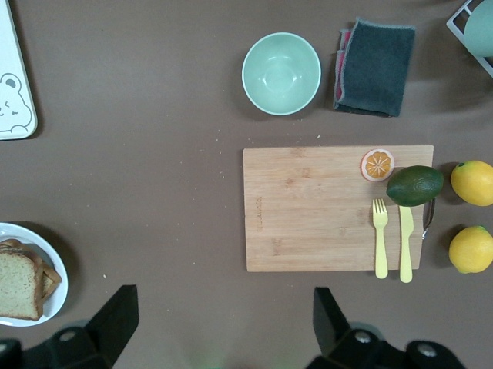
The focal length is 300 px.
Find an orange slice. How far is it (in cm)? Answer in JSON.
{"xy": [377, 163], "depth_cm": 51.2}
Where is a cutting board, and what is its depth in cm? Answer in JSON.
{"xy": [309, 196], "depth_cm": 53.5}
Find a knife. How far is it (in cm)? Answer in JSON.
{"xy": [406, 215], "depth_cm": 53.4}
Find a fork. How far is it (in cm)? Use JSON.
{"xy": [380, 218], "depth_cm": 52.9}
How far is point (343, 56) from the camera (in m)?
0.48
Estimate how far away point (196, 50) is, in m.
0.50
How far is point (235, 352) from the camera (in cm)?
64.1
